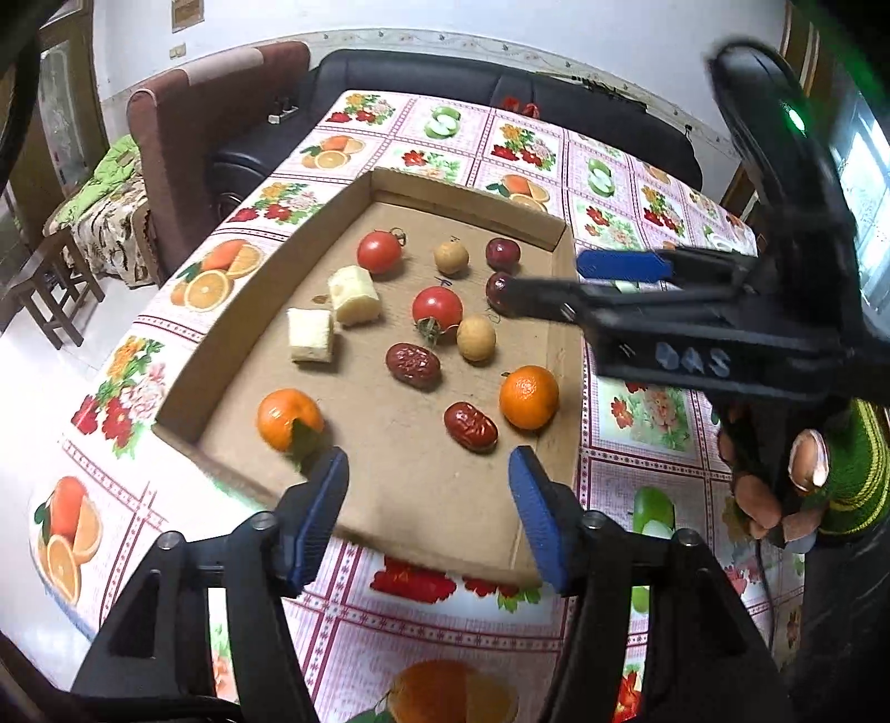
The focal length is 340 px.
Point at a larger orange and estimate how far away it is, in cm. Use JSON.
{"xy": [529, 392], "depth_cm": 17.7}
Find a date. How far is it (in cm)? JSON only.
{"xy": [468, 425], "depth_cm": 17.6}
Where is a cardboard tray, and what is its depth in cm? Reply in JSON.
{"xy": [424, 500], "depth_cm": 16.7}
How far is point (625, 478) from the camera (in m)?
0.190
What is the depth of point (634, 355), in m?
0.084
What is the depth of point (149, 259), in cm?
106.3
